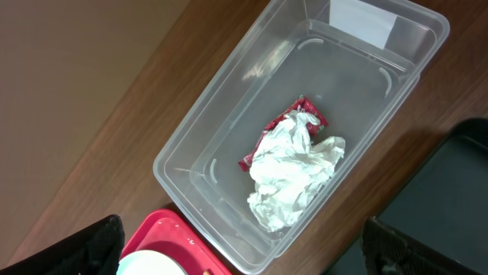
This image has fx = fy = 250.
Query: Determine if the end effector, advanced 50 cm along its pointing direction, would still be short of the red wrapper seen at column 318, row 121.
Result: No
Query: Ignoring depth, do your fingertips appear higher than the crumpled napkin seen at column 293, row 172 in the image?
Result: No
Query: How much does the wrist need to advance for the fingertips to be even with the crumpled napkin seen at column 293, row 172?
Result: 19.2 cm
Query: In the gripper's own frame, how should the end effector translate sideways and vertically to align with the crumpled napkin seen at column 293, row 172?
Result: Right: 6.4 cm, down: 9.8 cm
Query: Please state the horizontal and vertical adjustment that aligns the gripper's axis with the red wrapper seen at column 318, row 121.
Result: Right: 10.3 cm, down: 5.0 cm
